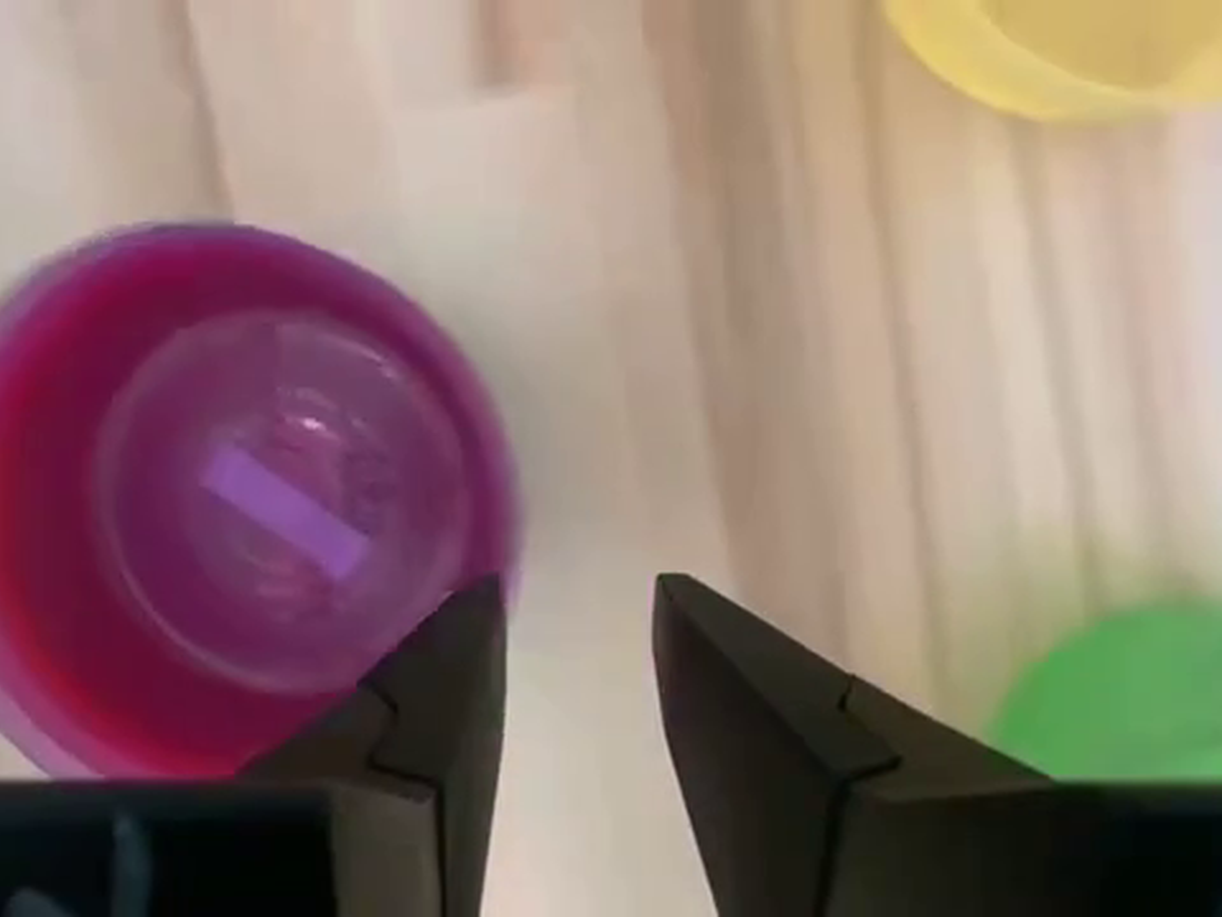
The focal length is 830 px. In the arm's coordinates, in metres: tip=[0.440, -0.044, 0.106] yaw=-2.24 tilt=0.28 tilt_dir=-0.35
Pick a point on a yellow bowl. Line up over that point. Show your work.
Yellow bowl: pixel (1060, 59)
Where the gripper would land: (590, 495)
Error right in the image: about 0.114 m
Error up in the image: about 0.111 m
Image right, in the arm's axes = (cos(yaw), sin(yaw)) = (cos(-2.24), sin(-2.24)) = (-0.620, -0.784)
Image up, in the arm's axes = (-sin(yaw), cos(yaw)) = (0.784, -0.620)
Move = error right * image right + error up * image up = 0.114 * (-0.620, -0.784) + 0.111 * (0.784, -0.620) = (0.016, -0.158) m
Goal = tip + move = (0.440, -0.044) + (0.016, -0.158) = (0.456, -0.202) m
Distance to move = sqrt(0.016^2 + (-0.158)^2) = 0.159 m
Lined up to begin with (within 0.02 m)? 0.159 >= 0.02, so no
